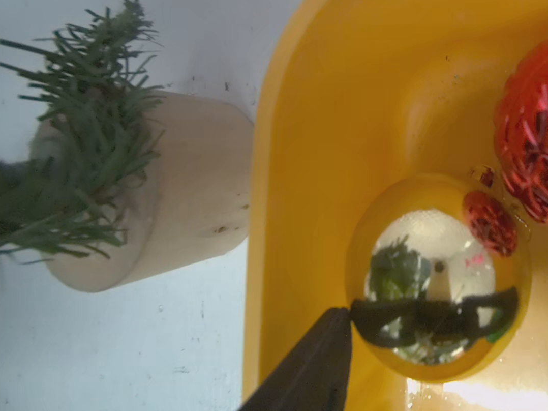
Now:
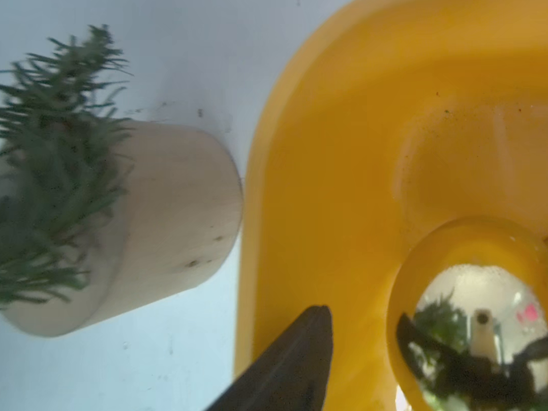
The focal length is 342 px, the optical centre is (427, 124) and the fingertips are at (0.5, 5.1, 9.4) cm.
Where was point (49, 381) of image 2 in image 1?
[91, 337]
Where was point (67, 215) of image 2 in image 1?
[105, 176]
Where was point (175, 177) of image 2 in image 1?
[203, 143]
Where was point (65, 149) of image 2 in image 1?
[102, 113]
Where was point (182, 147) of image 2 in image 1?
[210, 116]
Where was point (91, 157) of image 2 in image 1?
[125, 121]
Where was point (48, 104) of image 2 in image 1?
[86, 70]
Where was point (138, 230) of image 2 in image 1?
[170, 192]
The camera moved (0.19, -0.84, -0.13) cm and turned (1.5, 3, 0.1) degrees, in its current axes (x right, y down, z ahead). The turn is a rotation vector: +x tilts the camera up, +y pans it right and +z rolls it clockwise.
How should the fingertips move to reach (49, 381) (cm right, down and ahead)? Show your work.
Match in image 1: (91, 337)
Lens distortion: small, but non-square pixels can throw off triangulation
Depth ~ 17.9 cm
Right of the camera ~ -19.9 cm
Down from the camera ~ 12.5 cm
Offset = (right, down, depth) - fingertips = (-19.9, 12.5, 17.9) - (0.5, 5.1, 9.4) = (-20.4, 7.4, 8.5) cm
Would the fingertips close on that exact spot? no
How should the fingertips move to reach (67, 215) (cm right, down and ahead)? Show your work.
Match in image 1: (105, 176)
Lens distortion: small
Corrected for the turn = (105, 176) rotated by (-1.5, -3, -0.1) degrees = (68, 189)
Disparity in y = 189 - 215 = -26 px
Pixels from centre = 189 - 124 = 65 px
Depth = (focal length * move down - pixels from centre * move ahead) / disparity = (342 * (-0.84) - 65 * (-0.13)) / (-26) = (-287.28 - (-8.45)) / (-26) = -278.83 / (-26) = 10.7 cm
Right of the camera ~ -11.3 cm
Down from the camera ~ 2.7 cm
Offset = (right, down, depth) - fingertips = (-11.3, 2.7, 10.7) - (0.5, 5.1, 9.4) = (-11.8, -2.4, 1.3) cm
Would the fingertips close on that exact spot? no
